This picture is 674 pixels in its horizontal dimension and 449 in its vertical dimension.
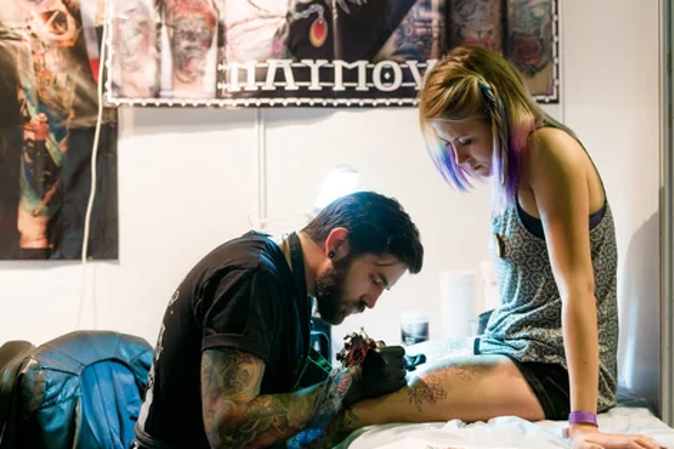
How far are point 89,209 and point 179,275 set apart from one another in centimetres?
39

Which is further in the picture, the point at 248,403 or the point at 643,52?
the point at 643,52

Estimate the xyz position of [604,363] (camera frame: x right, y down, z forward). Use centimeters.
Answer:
(59, 31, 161)

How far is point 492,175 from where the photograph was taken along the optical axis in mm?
1599

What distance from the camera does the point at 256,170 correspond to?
2621 millimetres

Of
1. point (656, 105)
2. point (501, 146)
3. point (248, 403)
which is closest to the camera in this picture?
point (248, 403)

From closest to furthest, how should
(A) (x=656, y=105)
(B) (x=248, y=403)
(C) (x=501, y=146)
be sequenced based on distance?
1. (B) (x=248, y=403)
2. (C) (x=501, y=146)
3. (A) (x=656, y=105)

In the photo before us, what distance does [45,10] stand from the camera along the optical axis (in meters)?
2.63

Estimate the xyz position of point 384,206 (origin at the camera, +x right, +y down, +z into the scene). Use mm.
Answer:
(94, -35, 1469)

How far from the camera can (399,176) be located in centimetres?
259

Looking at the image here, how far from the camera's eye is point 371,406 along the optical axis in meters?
1.54

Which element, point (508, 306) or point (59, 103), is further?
point (59, 103)

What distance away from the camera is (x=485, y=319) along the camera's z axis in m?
2.07

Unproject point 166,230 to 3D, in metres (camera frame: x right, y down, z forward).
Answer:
(-0.60, 0.02, 2.64)

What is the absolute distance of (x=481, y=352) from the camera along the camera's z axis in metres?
1.71

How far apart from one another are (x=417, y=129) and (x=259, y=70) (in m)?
0.58

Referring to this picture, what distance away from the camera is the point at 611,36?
2.48m

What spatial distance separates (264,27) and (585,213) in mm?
1476

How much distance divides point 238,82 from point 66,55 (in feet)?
2.03

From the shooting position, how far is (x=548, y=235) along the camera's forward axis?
1.47 metres

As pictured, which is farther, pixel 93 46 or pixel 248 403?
pixel 93 46

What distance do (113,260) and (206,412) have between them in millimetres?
1514

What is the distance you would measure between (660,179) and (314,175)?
3.69 feet
